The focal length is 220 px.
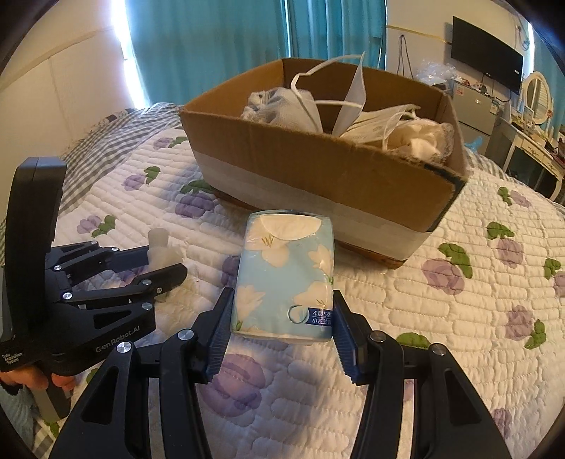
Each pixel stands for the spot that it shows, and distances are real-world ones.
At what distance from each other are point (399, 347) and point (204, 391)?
12.3 cm

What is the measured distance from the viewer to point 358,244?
163 mm

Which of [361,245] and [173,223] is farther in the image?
[173,223]

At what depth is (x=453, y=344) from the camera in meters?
0.12

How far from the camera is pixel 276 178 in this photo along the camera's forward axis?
147mm

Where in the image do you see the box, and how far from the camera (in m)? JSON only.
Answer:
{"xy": [318, 170], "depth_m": 0.123}

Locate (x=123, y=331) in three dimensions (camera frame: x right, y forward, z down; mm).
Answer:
(-86, 87, 51)

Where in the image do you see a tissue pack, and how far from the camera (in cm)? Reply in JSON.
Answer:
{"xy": [286, 278], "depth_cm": 10.6}

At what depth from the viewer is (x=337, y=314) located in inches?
3.74

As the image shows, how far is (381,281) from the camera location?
166mm

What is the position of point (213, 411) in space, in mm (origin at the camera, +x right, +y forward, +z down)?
(-45, 102, 113)

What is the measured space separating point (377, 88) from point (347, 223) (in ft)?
0.61

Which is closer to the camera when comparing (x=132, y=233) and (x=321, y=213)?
(x=321, y=213)

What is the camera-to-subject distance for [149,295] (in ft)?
0.41

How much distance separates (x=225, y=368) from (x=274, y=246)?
0.301 feet

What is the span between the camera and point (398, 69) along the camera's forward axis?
1212 millimetres

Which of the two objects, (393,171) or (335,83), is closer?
(393,171)

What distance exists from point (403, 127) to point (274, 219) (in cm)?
11.9

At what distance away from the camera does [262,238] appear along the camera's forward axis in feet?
0.39
